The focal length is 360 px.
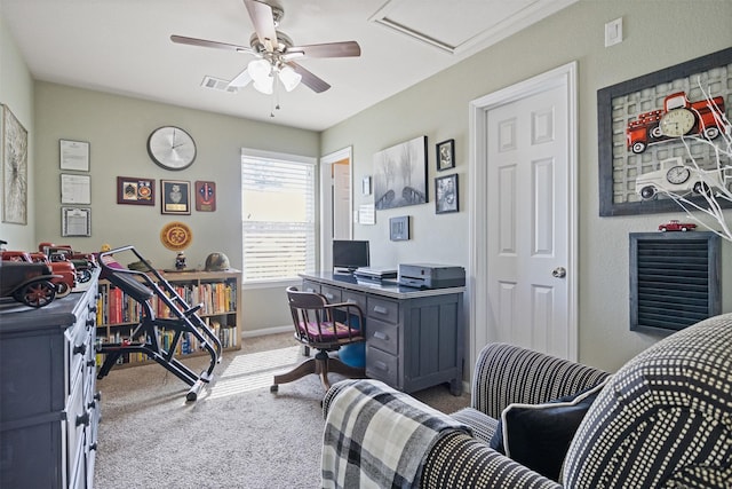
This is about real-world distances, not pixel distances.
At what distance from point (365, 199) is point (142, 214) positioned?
2.30 metres

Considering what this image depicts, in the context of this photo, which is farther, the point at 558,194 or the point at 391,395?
the point at 558,194

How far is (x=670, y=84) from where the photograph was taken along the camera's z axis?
1710 millimetres

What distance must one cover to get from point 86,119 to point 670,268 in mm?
4594

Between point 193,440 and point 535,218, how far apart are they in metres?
2.53

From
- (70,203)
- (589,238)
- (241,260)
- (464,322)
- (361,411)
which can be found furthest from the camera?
(241,260)

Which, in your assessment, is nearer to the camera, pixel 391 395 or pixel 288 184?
pixel 391 395

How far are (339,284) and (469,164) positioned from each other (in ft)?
4.58

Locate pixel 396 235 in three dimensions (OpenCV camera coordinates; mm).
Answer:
(292, -88, 3420)

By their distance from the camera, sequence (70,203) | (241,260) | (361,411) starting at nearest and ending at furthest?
1. (361,411)
2. (70,203)
3. (241,260)

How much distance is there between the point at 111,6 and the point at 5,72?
0.89m

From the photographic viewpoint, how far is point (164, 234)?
12.2 feet

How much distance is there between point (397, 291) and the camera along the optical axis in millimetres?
2418

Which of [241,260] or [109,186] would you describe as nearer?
[109,186]

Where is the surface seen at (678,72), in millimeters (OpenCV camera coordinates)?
(1479, -811, 1680)

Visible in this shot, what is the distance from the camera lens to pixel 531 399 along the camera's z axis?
131cm

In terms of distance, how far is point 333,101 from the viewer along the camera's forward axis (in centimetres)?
364

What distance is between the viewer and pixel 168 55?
2.74 m

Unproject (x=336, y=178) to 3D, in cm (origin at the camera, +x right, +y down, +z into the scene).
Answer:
(-39, -90, 480)

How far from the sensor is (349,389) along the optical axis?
105 centimetres

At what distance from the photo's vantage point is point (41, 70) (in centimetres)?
297

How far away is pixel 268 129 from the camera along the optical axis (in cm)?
432

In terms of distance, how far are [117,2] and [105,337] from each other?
2.68 meters
